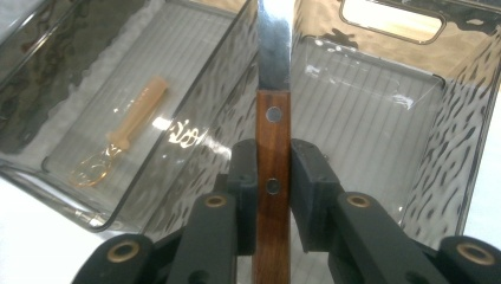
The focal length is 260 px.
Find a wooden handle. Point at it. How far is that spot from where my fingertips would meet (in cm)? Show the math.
Where the fingertips would meet: at (270, 157), depth ≈ 11.2 cm
Wooden handle: at (141, 109), depth ≈ 25.5 cm
Ahead = object depth − fingertip depth = 25.5 − 11.2 = 14.3 cm
Right of the fingertips ≈ -11.7 cm
Down from the fingertips ≈ -3.9 cm
Total distance = √(ahead² + right² + down²) = √(14.3² + (-11.7)² + (-3.9)²) = 18.9 cm
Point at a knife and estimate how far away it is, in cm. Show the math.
Pixel: (272, 69)
Edge pixels: (256, 141), (289, 142)
Span in the image = √((289 − 256)² + (142 − 141)²) = 33 px
Actual span ≈ 1.1 cm
Depth = focal length × actual span / span in the image = 260 × 1.1 / 33 = 8.7 cm
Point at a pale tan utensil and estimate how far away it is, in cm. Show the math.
Pixel: (91, 170)
Edge pixels: (77, 186), (166, 83)
Span in the image = √((166 − 77)² + (186 − 83)²) = 136 px
Actual span ≈ 13.1 cm
Depth = focal length × actual span / span in the image = 260 × 13.1 / 136 = 25.0 cm
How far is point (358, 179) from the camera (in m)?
0.220
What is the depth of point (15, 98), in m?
0.216
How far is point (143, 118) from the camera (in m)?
0.257
